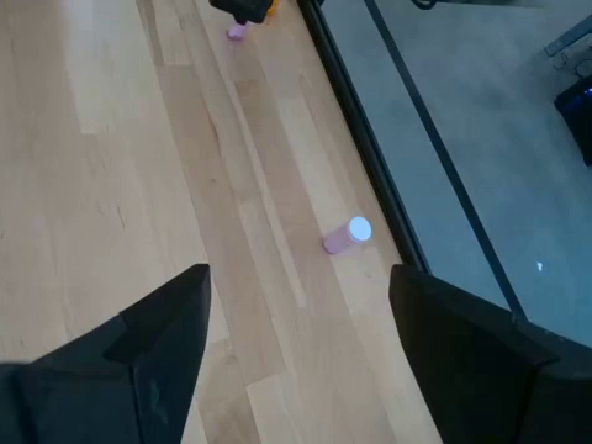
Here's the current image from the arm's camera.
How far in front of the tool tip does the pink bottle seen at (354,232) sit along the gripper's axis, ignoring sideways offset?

0.291 metres

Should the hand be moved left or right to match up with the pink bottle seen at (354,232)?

right

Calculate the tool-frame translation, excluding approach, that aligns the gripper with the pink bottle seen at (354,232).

0.088 metres right, 0.102 metres down

